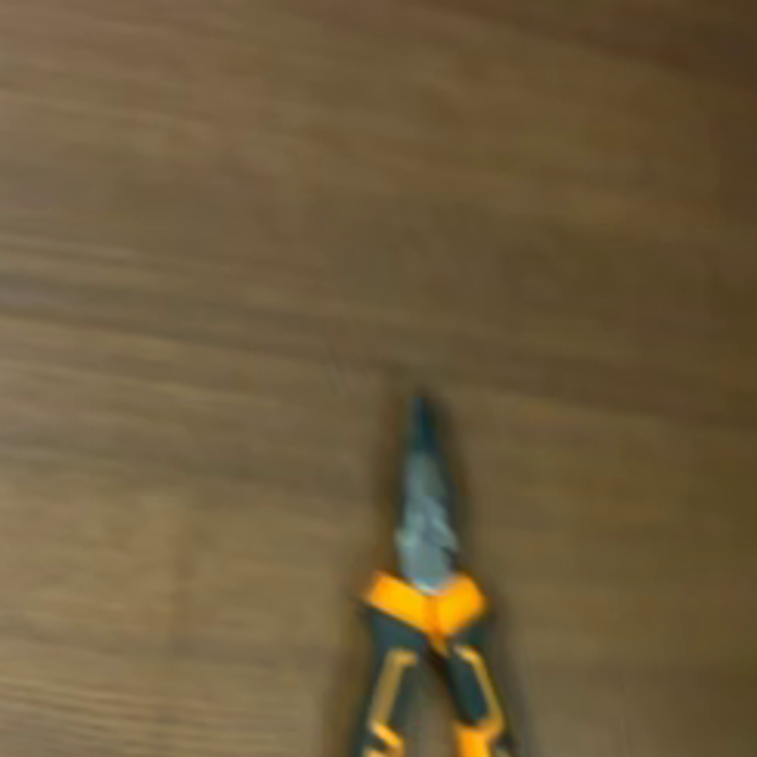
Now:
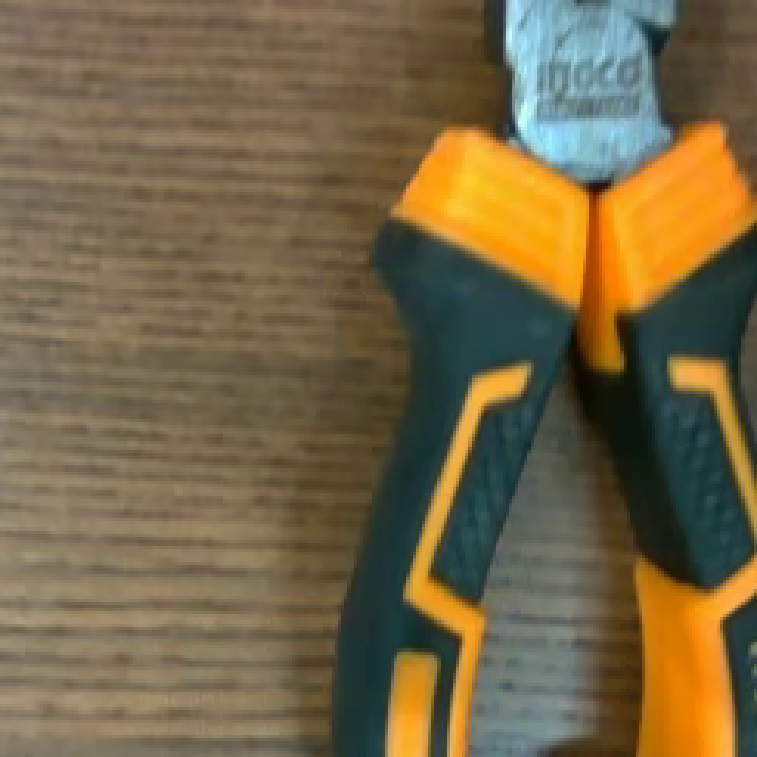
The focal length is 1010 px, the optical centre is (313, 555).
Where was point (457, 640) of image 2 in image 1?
[393, 749]
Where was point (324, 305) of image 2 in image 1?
[340, 629]
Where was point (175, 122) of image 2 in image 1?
[292, 567]
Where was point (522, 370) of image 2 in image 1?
[413, 653]
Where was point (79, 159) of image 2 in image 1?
[259, 578]
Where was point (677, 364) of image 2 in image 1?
[463, 652]
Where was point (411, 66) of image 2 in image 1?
[372, 551]
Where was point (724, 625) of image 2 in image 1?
[486, 743]
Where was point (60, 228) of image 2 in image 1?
[250, 601]
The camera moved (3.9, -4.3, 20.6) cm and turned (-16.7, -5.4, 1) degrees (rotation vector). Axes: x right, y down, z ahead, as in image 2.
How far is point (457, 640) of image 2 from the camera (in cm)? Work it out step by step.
Match in image 1: (393, 749)
Lens distortion: small
With the camera's turn undone = (393, 749) rotated by (16.7, 5.4, -1) degrees = (490, 450)
Disparity in y = 450 - 640 = -190 px
Pixels from centre = 450 - 555 = -105 px
Depth = (focal length · move down - pixels from centre · move ahead) / disparity = (1010 · (-4.3) - (-105) · 20.6) / (-190) = (-4343 - (-2163)) / (-190) = -2180 / (-190) = 11.5 cm
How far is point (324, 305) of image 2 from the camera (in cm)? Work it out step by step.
Match in image 1: (340, 629)
Lens distortion: small
With the camera's turn undone = (340, 629) rotated by (16.7, 5.4, -1) degrees = (437, 329)
Disparity in x = 437 - 324 = 113 px
Pixels from centre = 437 - 313 = 124 px
Depth = (focal length · move right - pixels from centre · move ahead) / disparity = (1010 · 3.9 - 124 · 20.6) / 113 = (3939 - 2554.4) / 113 = 1384.6 / 113 = 12.3 cm
